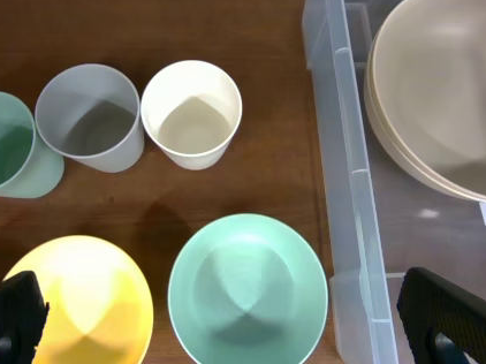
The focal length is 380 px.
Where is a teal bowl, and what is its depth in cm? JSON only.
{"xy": [248, 288], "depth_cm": 32.4}
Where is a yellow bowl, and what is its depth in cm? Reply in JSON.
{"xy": [88, 300], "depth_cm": 31.7}
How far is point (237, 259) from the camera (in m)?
0.330
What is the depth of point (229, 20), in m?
0.406
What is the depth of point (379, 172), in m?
0.356
